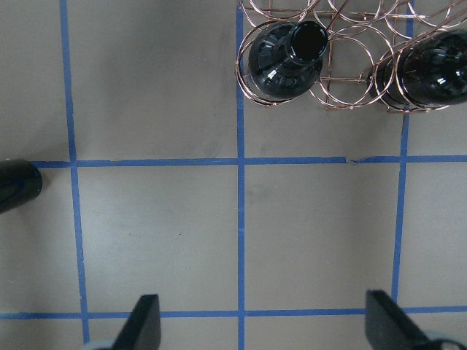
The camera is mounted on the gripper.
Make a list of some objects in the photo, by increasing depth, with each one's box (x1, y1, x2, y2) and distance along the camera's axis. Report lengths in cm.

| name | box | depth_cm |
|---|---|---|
| dark glass bottle | [248, 21, 328, 99] | 28.3 |
| dark glass bottle | [377, 29, 467, 106] | 32.2 |
| dark glass bottle | [0, 160, 42, 213] | 43.9 |

